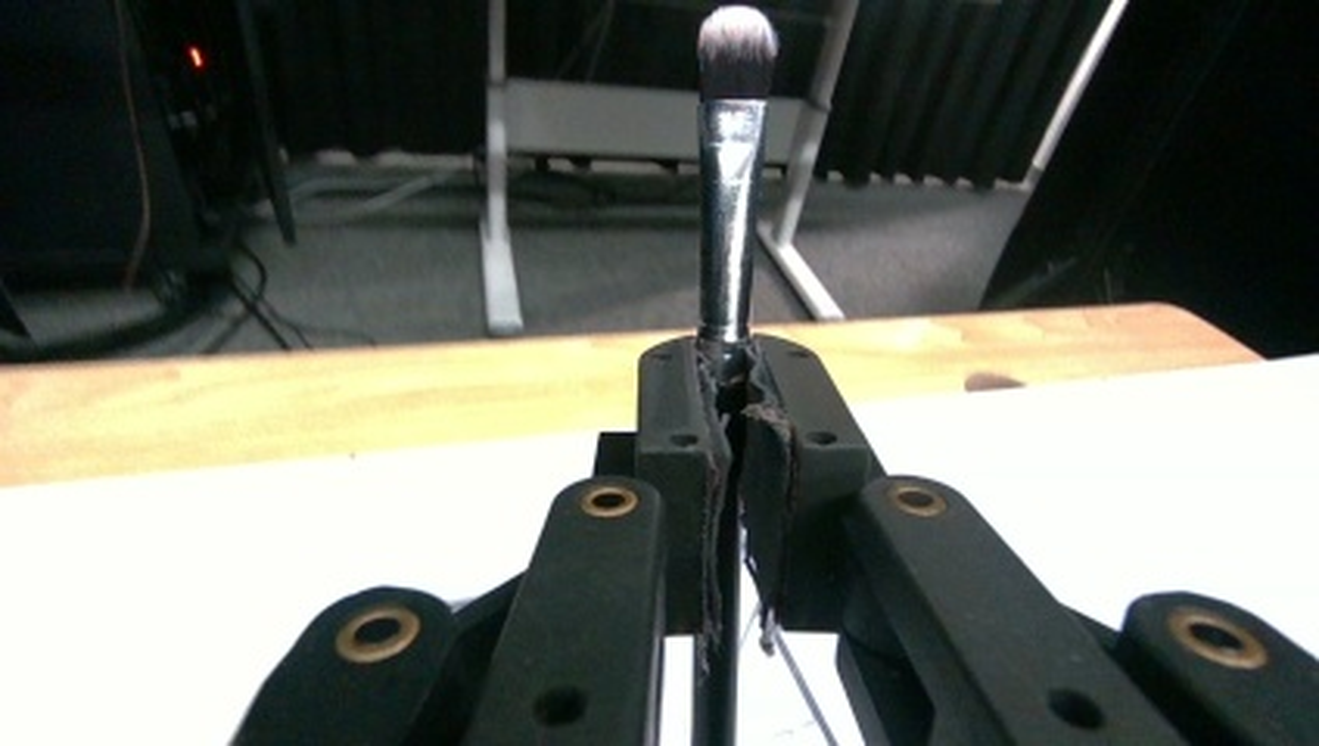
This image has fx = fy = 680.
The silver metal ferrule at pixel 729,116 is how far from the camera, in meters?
0.093 meters.
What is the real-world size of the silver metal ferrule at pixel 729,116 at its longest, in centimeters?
3.9 centimeters.
